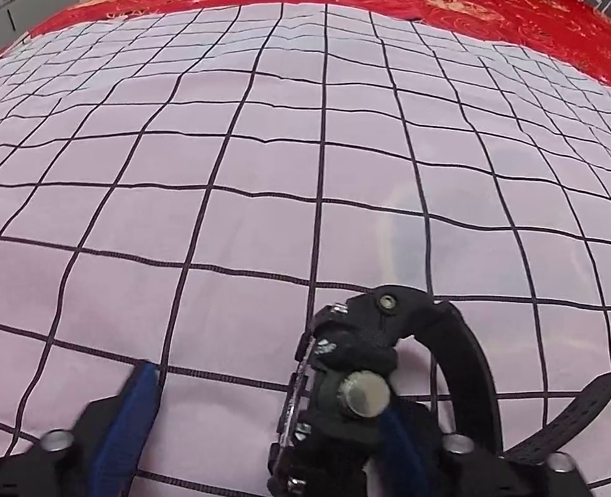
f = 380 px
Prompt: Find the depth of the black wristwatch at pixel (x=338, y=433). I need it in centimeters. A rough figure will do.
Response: around 7 cm

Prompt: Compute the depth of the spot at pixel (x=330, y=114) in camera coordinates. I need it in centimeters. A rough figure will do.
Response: around 21 cm

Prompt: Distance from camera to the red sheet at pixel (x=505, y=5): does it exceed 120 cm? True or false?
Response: false

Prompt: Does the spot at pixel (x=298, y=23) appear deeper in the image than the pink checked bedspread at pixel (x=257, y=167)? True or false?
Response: true

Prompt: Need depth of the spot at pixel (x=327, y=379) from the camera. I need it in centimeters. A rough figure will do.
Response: around 7 cm

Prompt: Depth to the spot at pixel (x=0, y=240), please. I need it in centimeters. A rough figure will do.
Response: around 13 cm

